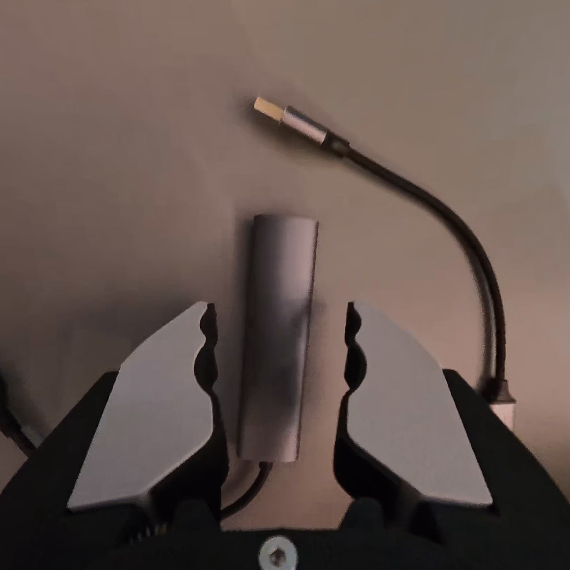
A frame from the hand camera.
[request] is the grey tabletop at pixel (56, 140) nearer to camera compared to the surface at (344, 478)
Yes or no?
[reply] No.
